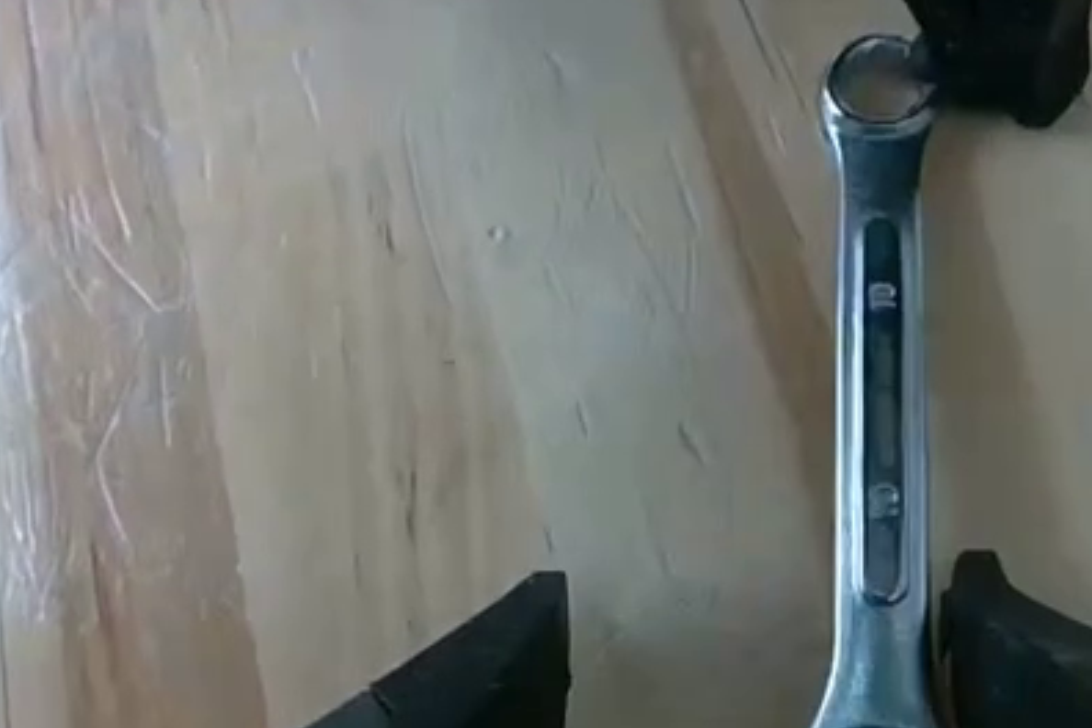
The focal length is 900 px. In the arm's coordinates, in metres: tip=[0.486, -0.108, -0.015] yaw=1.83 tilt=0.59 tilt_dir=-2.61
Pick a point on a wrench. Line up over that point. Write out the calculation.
Wrench: pixel (875, 483)
Where the gripper would land: (764, 618)
Gap right in the image: about 0.014 m
Gap up in the image: about 0.014 m
Image right, in the arm's axes = (cos(yaw), sin(yaw)) = (cos(1.83), sin(1.83)) = (-0.256, 0.967)
Image up, in the arm's axes = (-sin(yaw), cos(yaw)) = (-0.967, -0.256)
Move = gap right * image right + gap up * image up = 0.014 * (-0.256, 0.967) + 0.014 * (-0.967, -0.256) = (-0.017, 0.010) m
Target = tip + move = (0.486, -0.108) + (-0.017, 0.010) = (0.469, -0.098) m
Length of the move = sqrt((-0.017)^2 + 0.010^2) = 0.01972 m
Lined up to begin with (within 0.02 m)? 0.01972 < 0.02, so yes
